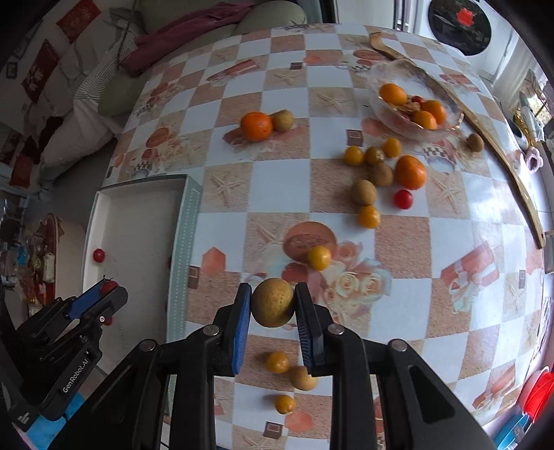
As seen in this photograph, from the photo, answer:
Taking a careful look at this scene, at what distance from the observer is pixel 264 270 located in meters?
0.211

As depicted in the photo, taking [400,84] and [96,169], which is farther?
[96,169]

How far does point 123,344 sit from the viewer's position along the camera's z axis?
0.746 ft

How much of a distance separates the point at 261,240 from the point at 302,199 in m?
0.061

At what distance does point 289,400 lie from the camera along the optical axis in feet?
0.546

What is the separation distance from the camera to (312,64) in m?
0.257

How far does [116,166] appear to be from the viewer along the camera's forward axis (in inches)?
12.38

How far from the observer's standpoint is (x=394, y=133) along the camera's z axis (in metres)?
0.207

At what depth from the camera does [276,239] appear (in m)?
0.215

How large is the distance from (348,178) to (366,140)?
5.9 centimetres

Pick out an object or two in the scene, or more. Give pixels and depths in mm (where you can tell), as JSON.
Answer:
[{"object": "tray", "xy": [138, 215], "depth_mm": 265}, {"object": "brown kiwi", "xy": [273, 302], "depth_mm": 102}, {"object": "checkered table", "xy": [277, 187], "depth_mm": 226}, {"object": "tangerine", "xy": [411, 171], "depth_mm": 167}, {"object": "glass bowl", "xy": [387, 107]}, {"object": "red tomato", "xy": [403, 199], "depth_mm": 178}]

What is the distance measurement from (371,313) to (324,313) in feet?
0.402

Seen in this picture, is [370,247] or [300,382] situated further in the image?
[370,247]

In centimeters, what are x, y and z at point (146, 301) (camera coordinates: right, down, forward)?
(-16.1, 8.4, 23.1)

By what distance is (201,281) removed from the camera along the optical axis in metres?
0.225

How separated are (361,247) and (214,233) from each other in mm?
157

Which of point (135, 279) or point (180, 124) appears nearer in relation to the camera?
point (135, 279)

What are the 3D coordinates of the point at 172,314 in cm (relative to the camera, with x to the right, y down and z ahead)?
(-10.4, 8.2, 19.7)
